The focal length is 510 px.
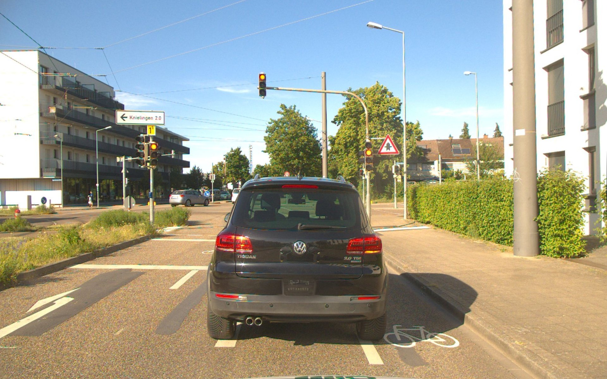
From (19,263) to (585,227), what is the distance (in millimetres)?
10744

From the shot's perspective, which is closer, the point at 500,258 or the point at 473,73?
the point at 500,258

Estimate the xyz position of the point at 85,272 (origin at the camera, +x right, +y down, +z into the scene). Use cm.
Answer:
(-404, 149, 922)

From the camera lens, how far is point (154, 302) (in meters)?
7.00

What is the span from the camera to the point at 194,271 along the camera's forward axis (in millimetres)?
9682

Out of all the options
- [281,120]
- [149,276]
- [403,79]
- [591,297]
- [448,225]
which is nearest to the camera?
[591,297]

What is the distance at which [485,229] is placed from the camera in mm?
14097

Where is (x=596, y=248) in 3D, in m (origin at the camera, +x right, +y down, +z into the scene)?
(6.24, 1.28, 11.07)

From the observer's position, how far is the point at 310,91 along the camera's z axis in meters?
19.6

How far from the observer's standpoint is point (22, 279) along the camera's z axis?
8.33m

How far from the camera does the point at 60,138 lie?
54781 millimetres

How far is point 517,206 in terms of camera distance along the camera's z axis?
10897 mm

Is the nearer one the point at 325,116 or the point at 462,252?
the point at 462,252

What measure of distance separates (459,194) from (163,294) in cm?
1094

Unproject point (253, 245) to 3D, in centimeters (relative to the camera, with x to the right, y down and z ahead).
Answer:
(-49, 49, 447)

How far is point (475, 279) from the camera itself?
8169 millimetres

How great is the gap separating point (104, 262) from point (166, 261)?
124cm

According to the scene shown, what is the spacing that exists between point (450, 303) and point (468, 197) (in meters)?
8.75

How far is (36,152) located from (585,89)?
5515cm

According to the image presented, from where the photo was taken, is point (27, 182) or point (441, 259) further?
point (27, 182)

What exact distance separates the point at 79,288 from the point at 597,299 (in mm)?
7318

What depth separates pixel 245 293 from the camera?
4.63 metres

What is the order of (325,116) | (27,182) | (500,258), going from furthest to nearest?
(27,182), (325,116), (500,258)
